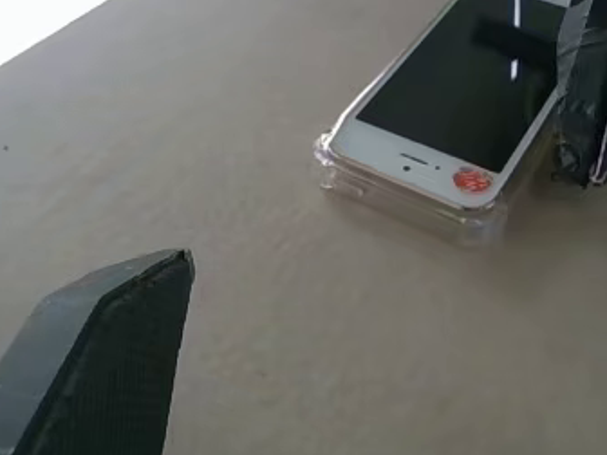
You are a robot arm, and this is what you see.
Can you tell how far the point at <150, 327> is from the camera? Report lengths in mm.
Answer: 87 mm
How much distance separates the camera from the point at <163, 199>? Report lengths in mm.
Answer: 210 mm
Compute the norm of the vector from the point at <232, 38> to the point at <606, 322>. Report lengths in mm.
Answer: 167 mm
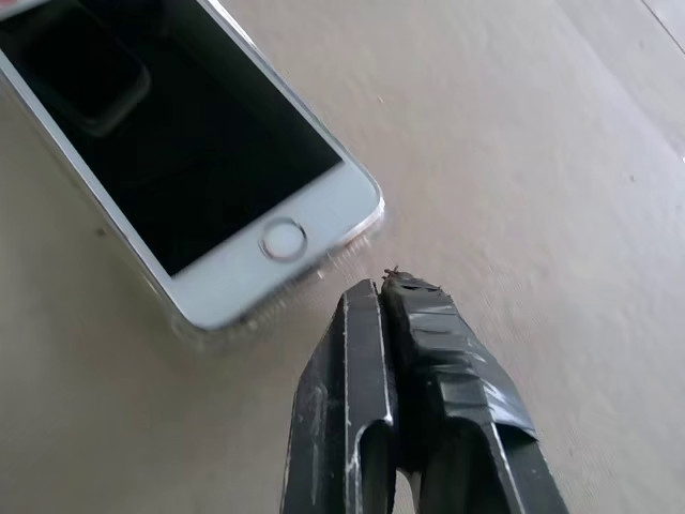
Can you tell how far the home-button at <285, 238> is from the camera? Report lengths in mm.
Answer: 106 mm
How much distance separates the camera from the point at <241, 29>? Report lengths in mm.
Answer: 131 mm
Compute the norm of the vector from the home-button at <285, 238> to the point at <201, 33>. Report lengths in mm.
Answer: 69 mm
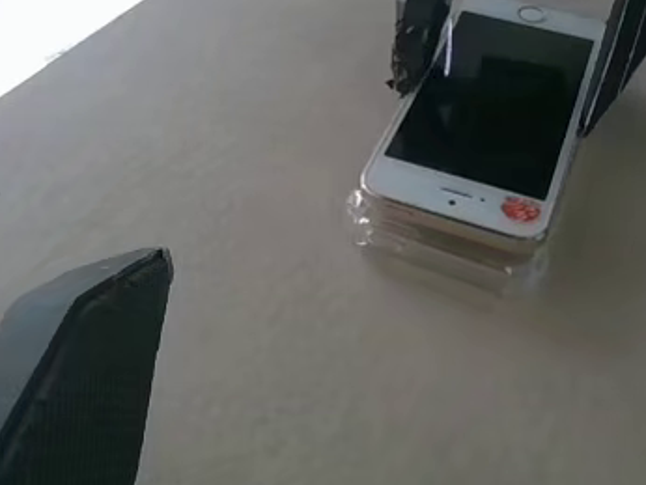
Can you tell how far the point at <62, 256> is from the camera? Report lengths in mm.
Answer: 210 mm
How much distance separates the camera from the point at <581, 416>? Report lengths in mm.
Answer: 172 mm
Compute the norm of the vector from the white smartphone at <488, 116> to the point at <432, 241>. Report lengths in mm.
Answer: 48 mm
